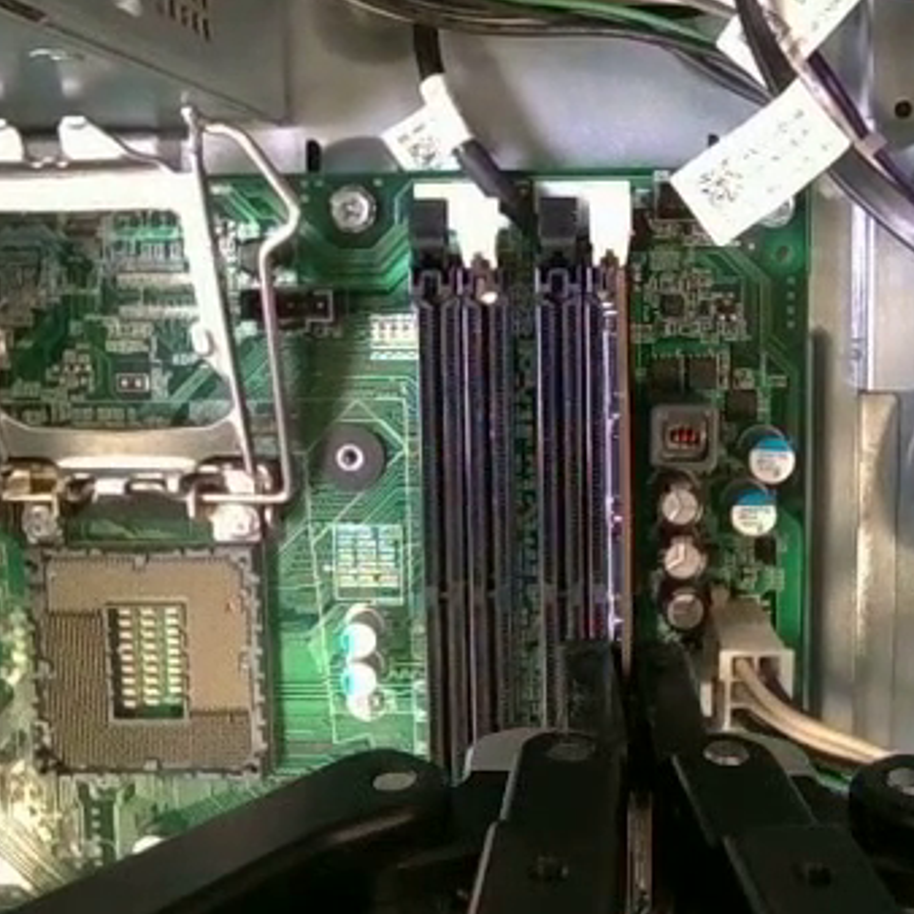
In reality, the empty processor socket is 3.8 cm wide.
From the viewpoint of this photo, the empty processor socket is 19.2 cm away.
